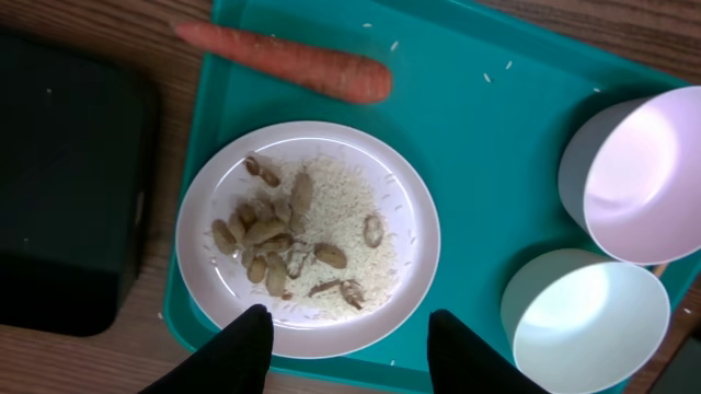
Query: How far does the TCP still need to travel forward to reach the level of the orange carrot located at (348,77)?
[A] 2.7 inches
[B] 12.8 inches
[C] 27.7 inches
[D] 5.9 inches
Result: [D]
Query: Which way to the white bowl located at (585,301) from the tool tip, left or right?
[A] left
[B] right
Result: [B]
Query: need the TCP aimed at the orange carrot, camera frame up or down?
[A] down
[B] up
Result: [B]
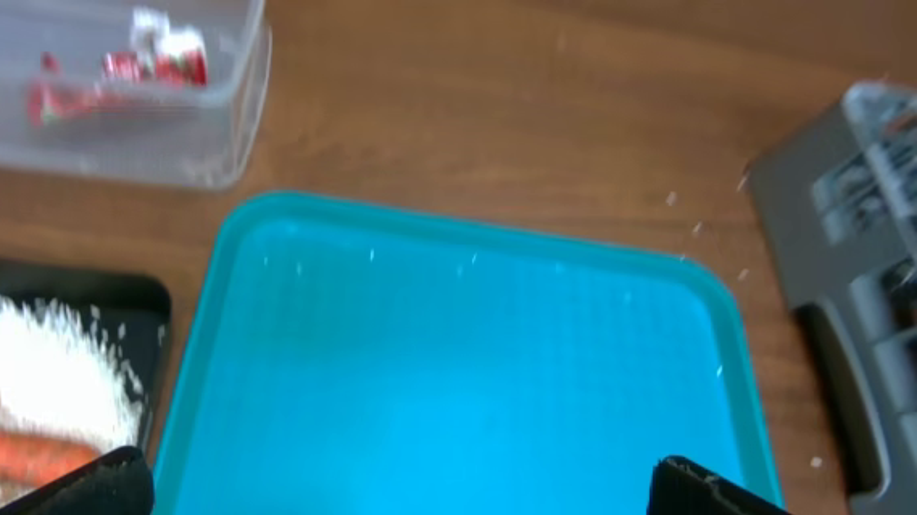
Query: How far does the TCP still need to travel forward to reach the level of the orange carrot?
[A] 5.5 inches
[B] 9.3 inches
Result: [A]
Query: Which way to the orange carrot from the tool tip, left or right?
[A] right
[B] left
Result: [B]
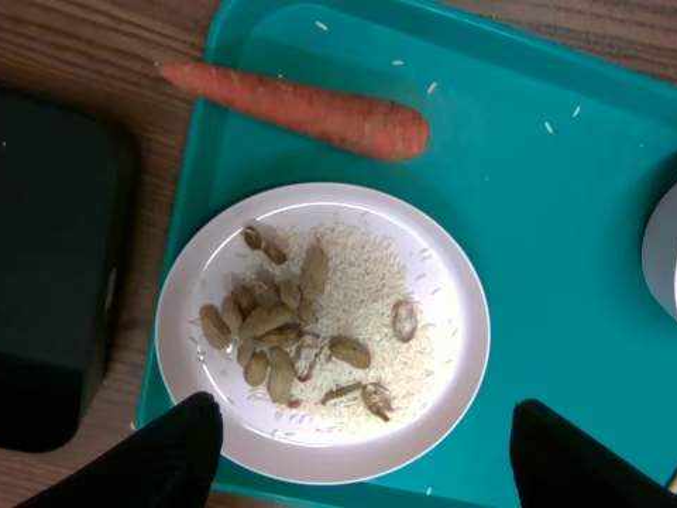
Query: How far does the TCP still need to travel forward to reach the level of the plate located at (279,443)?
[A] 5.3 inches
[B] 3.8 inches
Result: [A]
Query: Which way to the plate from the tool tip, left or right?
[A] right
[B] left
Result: [B]
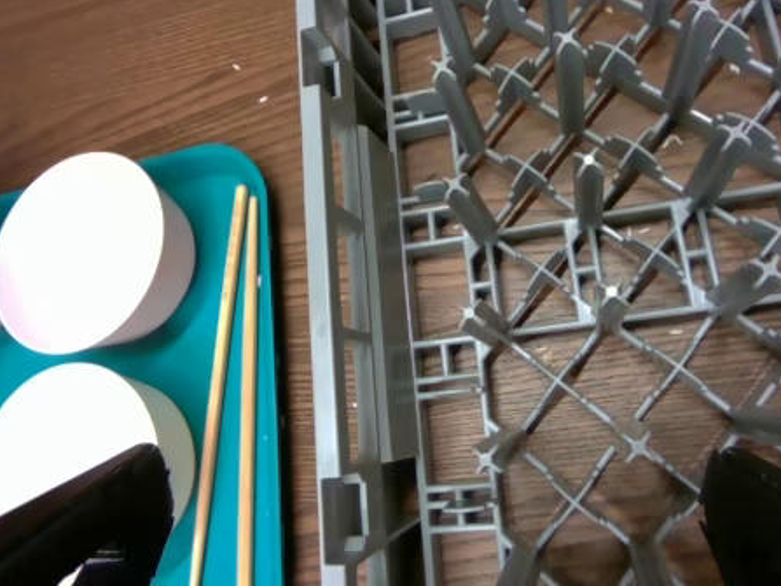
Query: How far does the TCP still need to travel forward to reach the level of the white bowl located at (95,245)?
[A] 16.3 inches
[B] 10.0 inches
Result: [B]
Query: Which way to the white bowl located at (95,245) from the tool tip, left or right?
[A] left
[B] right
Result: [A]
